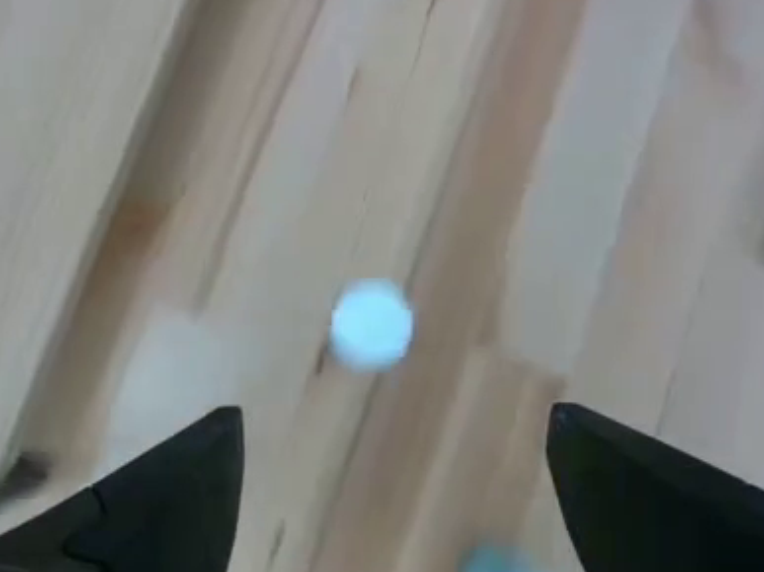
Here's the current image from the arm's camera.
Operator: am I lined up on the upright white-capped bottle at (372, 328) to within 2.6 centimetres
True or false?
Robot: True.
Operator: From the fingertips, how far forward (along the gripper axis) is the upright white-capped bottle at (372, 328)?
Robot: About 3.7 inches.
